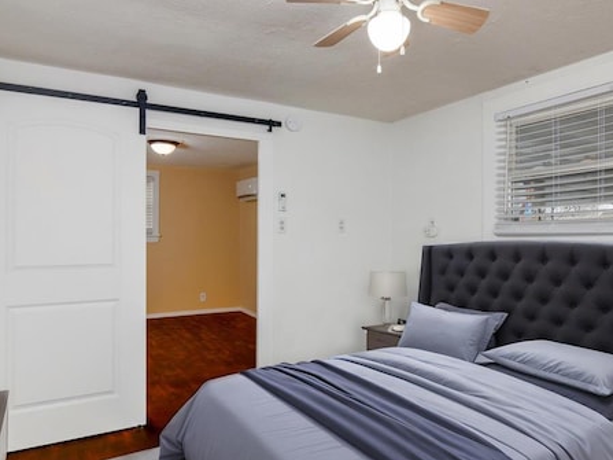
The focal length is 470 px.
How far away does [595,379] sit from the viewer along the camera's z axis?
7.26 ft

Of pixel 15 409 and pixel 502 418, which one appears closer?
pixel 502 418

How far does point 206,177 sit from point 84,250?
14.5 feet

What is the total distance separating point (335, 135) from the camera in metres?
4.12

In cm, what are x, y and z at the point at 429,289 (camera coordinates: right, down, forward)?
(98, 47, 375)

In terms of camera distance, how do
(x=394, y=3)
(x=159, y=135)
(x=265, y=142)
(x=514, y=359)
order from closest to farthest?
(x=394, y=3) → (x=514, y=359) → (x=265, y=142) → (x=159, y=135)

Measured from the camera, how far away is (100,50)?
8.82 ft

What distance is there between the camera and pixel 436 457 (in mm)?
1600

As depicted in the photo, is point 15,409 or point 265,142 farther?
point 265,142

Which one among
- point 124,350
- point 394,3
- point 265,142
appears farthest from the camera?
point 265,142

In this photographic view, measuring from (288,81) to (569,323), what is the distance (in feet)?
7.70

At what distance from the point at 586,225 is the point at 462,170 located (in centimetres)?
104

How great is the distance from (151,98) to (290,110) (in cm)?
112

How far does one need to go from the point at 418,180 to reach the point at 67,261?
2804mm

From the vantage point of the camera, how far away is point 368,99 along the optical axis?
367 centimetres

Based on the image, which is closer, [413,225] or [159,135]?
[413,225]

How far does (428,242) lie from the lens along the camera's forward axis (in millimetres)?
3983

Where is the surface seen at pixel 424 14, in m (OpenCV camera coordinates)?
(0.45, -0.82, 1.79)

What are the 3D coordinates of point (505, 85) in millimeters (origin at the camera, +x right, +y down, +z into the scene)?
(1412, -1023, 3334)

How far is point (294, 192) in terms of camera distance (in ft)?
12.8

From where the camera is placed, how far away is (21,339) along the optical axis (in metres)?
2.89

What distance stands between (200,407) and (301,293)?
5.71 ft

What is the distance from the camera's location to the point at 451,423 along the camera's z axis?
1.85 metres
